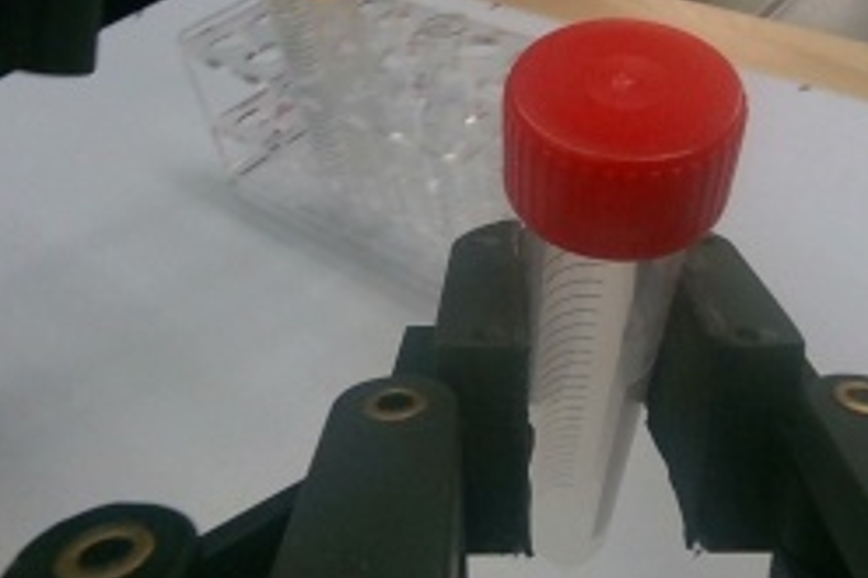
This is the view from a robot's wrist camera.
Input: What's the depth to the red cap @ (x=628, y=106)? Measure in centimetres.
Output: Somewhere near 6.4 centimetres.
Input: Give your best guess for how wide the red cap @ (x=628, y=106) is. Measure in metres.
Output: I'd say 0.020 metres.
